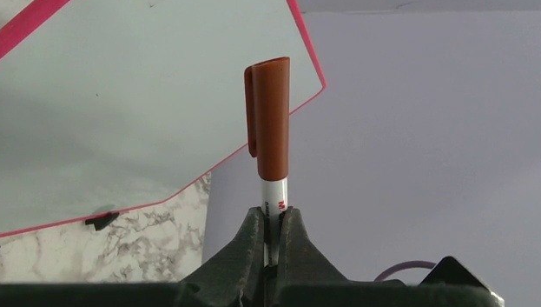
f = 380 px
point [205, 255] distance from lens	0.825 m
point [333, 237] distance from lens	0.794 m
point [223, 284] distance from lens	0.073 m
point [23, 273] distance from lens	0.370 m
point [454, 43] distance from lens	0.815 m
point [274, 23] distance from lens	0.260 m
